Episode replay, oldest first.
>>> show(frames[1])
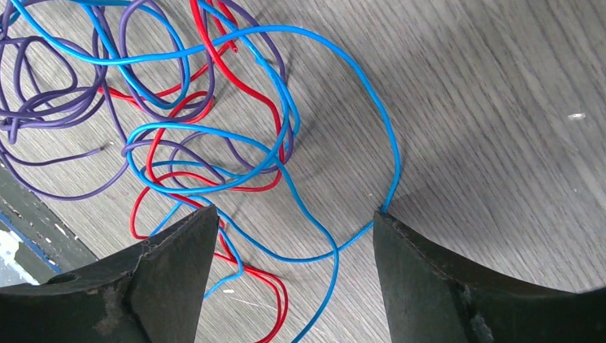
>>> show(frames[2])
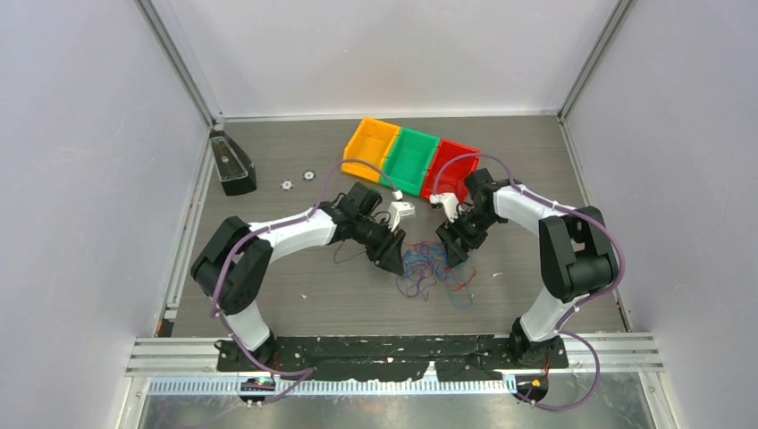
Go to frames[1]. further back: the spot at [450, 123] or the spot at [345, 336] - The spot at [345, 336]
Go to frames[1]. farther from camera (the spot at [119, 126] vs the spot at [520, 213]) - The spot at [119, 126]
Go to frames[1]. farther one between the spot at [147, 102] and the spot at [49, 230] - The spot at [49, 230]
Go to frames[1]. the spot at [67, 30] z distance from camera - 0.16m
